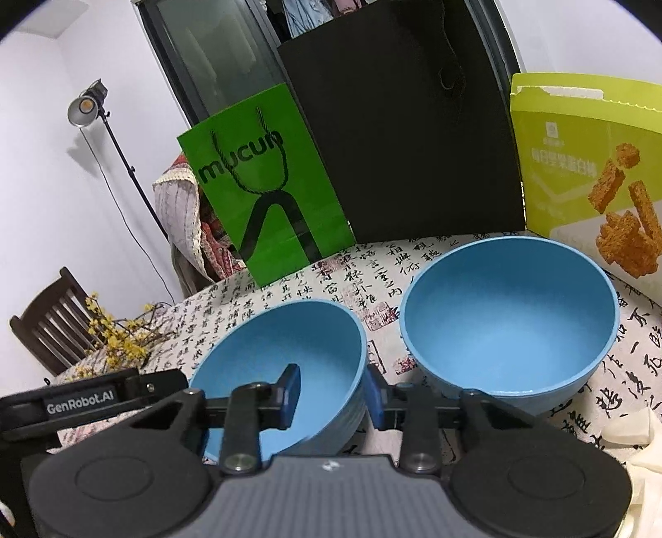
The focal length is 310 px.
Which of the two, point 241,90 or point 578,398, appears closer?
point 578,398

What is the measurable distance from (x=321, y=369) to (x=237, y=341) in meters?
0.081

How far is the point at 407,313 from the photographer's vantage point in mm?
210

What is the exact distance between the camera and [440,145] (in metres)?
0.328

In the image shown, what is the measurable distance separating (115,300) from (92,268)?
0.686 feet

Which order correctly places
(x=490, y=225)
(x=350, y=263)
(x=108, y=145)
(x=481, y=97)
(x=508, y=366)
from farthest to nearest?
1. (x=108, y=145)
2. (x=350, y=263)
3. (x=490, y=225)
4. (x=481, y=97)
5. (x=508, y=366)

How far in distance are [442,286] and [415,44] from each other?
279 mm

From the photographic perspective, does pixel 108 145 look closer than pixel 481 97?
No

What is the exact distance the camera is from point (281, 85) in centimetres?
35.3

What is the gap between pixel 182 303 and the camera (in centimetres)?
59.3

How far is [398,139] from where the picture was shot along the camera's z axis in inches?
13.68

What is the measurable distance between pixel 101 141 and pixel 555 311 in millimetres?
2038

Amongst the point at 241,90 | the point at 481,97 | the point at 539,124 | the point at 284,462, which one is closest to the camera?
the point at 284,462

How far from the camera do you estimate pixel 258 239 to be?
0.462 meters

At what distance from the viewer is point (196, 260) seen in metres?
0.861

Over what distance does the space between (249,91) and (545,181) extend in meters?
1.906

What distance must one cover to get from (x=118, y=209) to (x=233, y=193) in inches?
63.13

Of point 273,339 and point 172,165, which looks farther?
point 172,165

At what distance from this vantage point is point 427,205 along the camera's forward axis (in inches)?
15.44

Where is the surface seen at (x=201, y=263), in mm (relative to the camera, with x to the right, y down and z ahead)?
(-389, -105, 856)

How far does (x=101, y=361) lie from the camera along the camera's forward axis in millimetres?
562

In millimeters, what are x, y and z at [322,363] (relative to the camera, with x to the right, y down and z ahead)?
(-9, 57, 268)

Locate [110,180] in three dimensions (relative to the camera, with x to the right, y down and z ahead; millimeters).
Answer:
(-1300, -694, 1360)
